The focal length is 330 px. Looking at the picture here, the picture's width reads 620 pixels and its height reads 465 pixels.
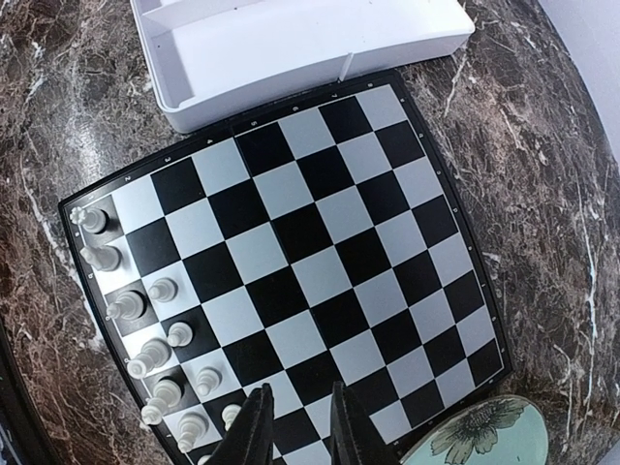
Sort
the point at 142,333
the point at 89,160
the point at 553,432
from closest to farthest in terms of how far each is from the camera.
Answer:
1. the point at 142,333
2. the point at 89,160
3. the point at 553,432

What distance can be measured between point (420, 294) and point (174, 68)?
257mm

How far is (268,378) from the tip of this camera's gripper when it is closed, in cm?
12.4

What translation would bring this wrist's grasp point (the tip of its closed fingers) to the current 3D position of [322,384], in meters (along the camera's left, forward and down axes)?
(-0.014, 0.118, 0.051)

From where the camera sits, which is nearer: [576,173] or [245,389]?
[245,389]

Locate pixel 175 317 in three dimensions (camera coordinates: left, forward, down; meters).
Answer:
(0.082, 0.203, 0.055)

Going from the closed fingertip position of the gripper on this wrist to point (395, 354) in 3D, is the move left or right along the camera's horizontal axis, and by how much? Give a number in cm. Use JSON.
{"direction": "right", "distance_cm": 6.7}

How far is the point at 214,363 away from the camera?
0.203 m

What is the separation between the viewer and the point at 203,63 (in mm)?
234

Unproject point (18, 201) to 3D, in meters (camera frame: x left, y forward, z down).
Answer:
(0.236, 0.207, -0.027)

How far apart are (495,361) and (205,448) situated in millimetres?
237

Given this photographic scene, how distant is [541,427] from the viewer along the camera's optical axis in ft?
0.746

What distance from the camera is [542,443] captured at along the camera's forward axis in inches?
8.98

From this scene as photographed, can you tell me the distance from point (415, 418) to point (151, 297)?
0.697 feet

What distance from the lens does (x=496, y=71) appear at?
276 millimetres

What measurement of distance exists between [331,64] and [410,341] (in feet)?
0.675

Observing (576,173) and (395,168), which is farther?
(576,173)

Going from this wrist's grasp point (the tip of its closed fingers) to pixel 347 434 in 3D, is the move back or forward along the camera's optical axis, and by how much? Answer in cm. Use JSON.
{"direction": "back", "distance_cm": 2.5}

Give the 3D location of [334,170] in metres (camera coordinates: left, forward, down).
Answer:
(-0.023, 0.226, -0.043)

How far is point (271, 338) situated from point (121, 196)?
14.1 cm

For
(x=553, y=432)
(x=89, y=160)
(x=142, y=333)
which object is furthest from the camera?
(x=553, y=432)

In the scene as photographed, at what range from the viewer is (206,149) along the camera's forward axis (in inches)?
8.50

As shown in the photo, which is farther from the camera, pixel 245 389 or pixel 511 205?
pixel 511 205

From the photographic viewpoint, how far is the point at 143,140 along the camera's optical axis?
0.227 meters

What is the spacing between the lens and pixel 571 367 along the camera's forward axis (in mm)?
261

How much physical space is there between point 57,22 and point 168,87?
0.170 meters

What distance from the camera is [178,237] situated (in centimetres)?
20.8
